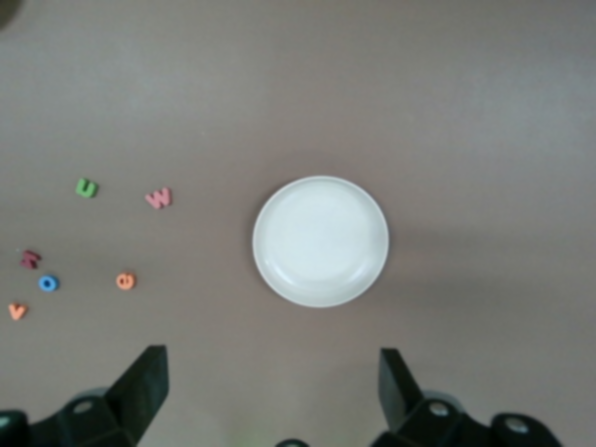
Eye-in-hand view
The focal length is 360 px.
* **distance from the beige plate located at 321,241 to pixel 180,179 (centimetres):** 22.8
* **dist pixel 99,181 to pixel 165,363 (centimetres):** 46.0
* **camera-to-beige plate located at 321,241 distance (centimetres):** 54.7
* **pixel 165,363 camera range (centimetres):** 15.4
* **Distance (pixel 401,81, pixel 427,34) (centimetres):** 7.0
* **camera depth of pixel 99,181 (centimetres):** 52.9
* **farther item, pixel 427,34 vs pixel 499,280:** pixel 499,280
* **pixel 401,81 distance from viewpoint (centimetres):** 50.3
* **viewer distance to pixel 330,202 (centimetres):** 53.3
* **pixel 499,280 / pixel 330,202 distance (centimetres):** 29.7
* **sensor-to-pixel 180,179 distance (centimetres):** 52.9
